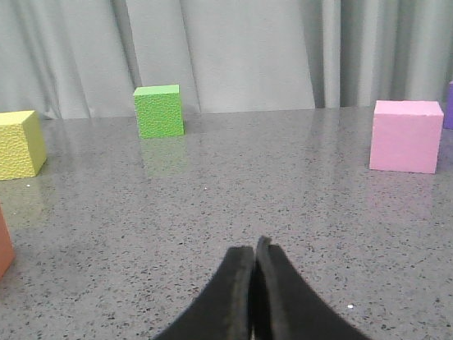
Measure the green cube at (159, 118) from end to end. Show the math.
Real span ≈ 7.3 cm
Edge pixels: (156, 86), (161, 137)
Apparent span = sqrt((161 - 156)^2 + (137 - 86)^2) = 51 px
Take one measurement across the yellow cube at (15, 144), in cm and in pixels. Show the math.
Real span ≈ 7.7 cm
Edge pixels: (13, 111), (19, 178)
Apparent span = sqrt((19 - 13)^2 + (178 - 111)^2) = 67 px
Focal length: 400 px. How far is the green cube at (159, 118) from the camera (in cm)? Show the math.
Depth = focal length * real span / apparent span = 400 * 7.3 / 51 = 57.3 cm
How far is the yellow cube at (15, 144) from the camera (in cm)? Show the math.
Depth = focal length * real span / apparent span = 400 * 7.7 / 67 = 46.0 cm
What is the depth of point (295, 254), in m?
0.282
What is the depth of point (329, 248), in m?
0.287
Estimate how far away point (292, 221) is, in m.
0.326
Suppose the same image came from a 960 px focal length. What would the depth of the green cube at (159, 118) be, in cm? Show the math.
Depth = focal length * real span / apparent span = 960 * 7.3 / 51 = 137.4 cm
